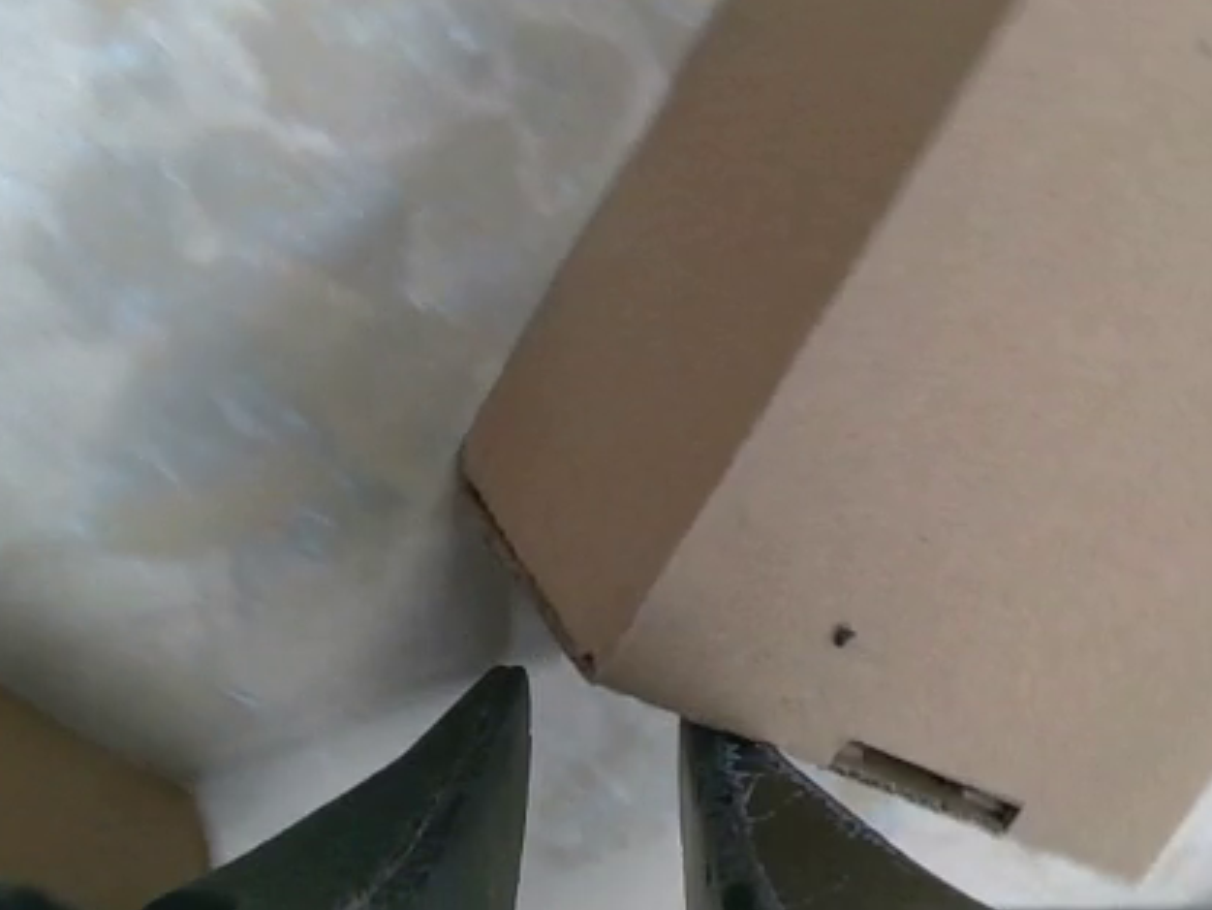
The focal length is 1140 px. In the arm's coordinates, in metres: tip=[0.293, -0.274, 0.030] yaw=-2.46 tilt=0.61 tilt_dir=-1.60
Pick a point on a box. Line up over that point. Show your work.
Box: pixel (1103, 187)
Spot straight below the gripper: (569, 644)
Offset right in the picture ~ 0.034 m
Offset up in the picture ~ 0.066 m
Picture right, in the arm's axes = (cos(yaw), sin(yaw)) = (cos(-2.46), sin(-2.46)) = (-0.777, -0.630)
Picture up, in the arm's axes = (-sin(yaw), cos(yaw)) = (0.630, -0.777)
Move = offset right * picture right + offset up * picture up = 0.034 * (-0.777, -0.630) + 0.066 * (0.630, -0.777) = (0.015, -0.073) m
Target = tip + move = (0.293, -0.274) + (0.015, -0.073) = (0.308, -0.347) m
Length of the move = sqrt(0.015**2 + (-0.073)**2) = 0.075 m
Lined up before the move (within 0.02 m)? 0.075 >= 0.02, so no
